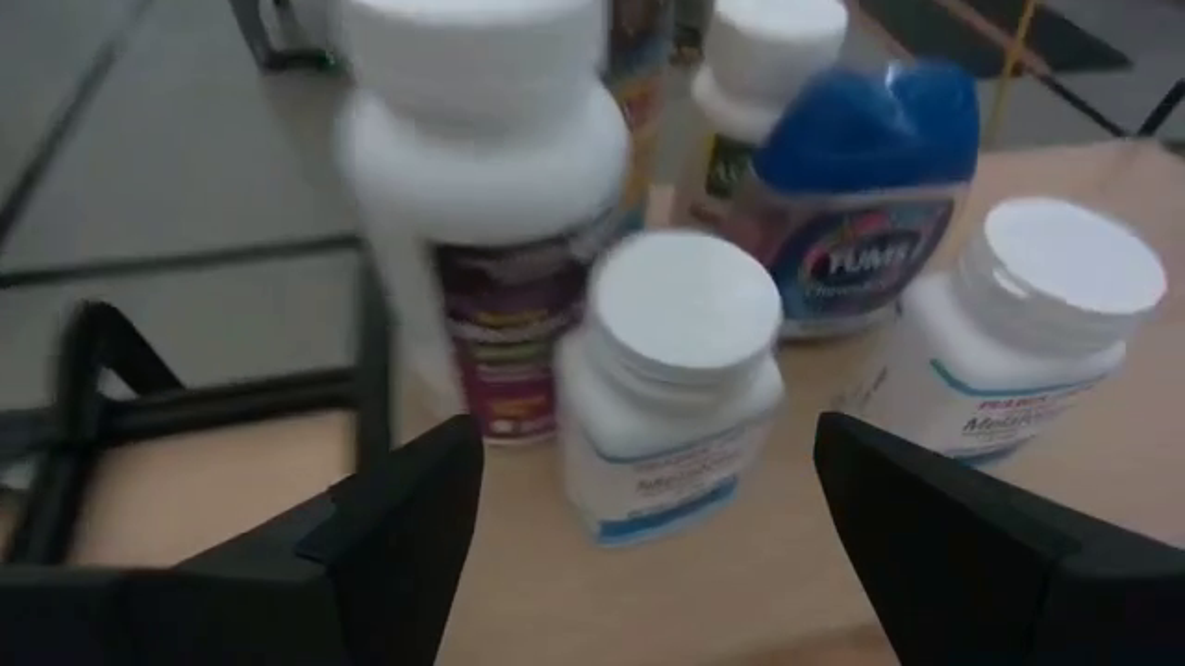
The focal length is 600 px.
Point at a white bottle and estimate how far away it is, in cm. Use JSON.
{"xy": [669, 367], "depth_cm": 11.6}
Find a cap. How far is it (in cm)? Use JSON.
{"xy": [463, 58], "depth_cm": 10.2}
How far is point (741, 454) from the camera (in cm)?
15.2
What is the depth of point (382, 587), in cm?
6.9
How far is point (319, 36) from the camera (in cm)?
234.9
